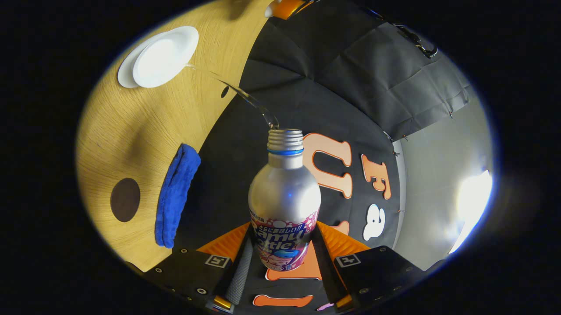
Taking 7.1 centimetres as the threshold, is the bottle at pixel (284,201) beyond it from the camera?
Yes.

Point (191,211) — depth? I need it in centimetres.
41.2 centimetres.

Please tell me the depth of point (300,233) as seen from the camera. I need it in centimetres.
10.0 centimetres.

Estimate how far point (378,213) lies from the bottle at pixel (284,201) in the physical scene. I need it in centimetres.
86.6 centimetres.

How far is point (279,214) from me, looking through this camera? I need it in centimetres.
9.1 centimetres.

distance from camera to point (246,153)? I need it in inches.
21.1 inches.

